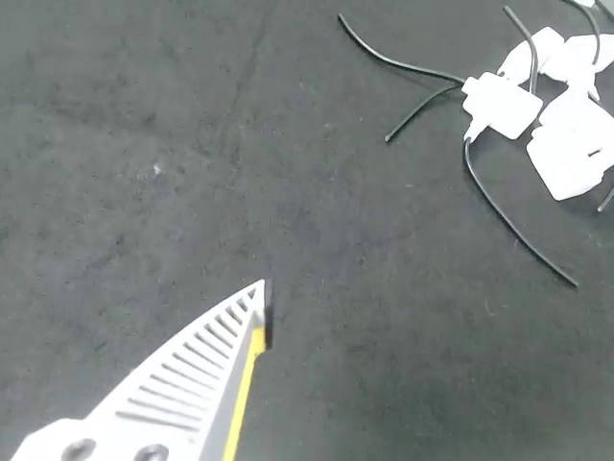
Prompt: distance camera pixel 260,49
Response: 35.5 centimetres

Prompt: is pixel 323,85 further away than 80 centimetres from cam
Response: Nope

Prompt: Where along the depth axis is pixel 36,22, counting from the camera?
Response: 33.8 centimetres

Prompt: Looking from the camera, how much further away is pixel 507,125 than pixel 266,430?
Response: 10.3 centimetres

